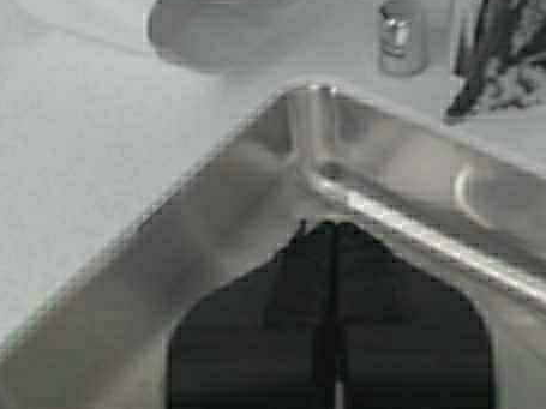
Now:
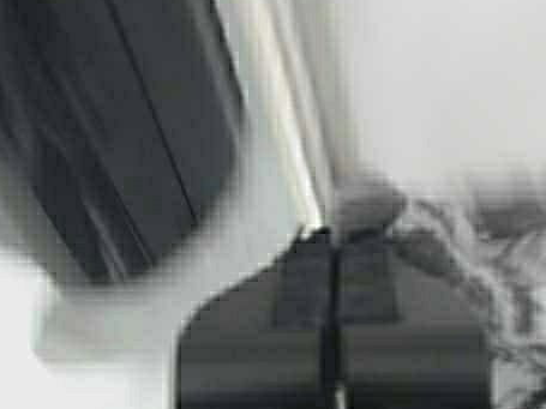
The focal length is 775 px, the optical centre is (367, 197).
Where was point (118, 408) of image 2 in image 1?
[214, 99]
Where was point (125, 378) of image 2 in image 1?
[220, 78]
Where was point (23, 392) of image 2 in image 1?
[132, 79]
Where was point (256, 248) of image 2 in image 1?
out of view
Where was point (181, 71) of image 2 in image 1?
out of view
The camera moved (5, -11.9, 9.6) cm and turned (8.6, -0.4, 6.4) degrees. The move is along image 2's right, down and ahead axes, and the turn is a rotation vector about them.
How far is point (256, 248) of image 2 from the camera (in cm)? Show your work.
Match in image 1: out of view, so can't triangulate
Depth by eye ≈ 54.2 cm
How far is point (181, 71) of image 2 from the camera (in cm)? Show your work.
Match in image 1: out of view, so can't triangulate
Depth by eye ≈ 43.0 cm
